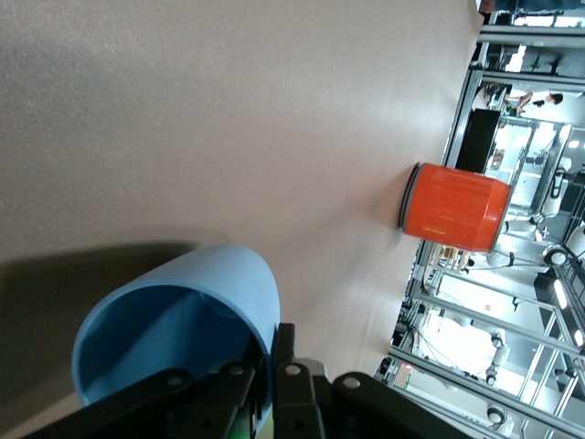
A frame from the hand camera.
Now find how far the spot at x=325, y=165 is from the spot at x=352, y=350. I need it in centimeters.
Around 53.1 centimeters
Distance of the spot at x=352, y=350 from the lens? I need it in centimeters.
Around 76.8 centimeters
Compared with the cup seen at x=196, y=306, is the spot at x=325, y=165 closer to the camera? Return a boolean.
False
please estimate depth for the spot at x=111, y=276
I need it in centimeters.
Around 17.6 centimeters
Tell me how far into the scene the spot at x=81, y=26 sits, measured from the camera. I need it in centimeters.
Around 13.3 centimeters
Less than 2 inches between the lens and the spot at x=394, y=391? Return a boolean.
False
